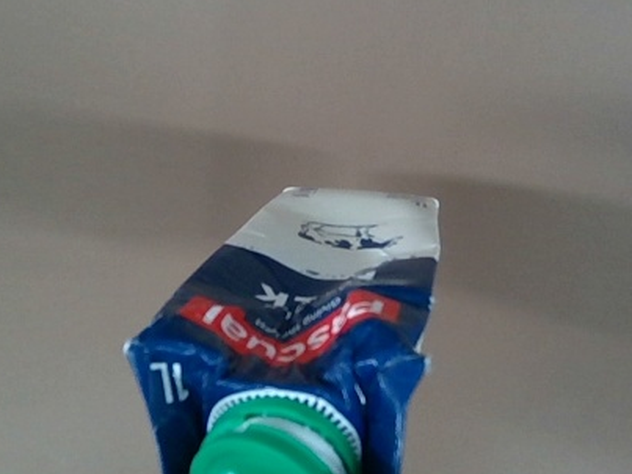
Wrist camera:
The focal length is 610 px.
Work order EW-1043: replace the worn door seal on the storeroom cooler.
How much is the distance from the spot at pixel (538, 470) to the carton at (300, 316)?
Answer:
In the real scene, the spot at pixel (538, 470) and the carton at (300, 316) are separated by 445 mm, point to point.
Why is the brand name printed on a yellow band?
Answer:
The band behind the brand name is actually red, not yellow.
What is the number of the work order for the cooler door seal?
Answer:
The work order number is EW-1043.
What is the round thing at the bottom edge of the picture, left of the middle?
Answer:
A green screw cap
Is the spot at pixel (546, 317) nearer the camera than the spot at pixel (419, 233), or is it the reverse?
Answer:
Of the spot at pixel (546, 317) and the spot at pixel (419, 233), the shallower in depth is the spot at pixel (419, 233).
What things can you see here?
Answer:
I can see a blue and white Pascual carton with a green cap, against a plain brownish surface.
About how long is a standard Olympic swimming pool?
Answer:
An Olympic swimming pool is 50 metres long.
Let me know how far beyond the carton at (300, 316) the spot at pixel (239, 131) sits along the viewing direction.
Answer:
Depth-wise, the spot at pixel (239, 131) exceeds the carton at (300, 316) by 267 mm.
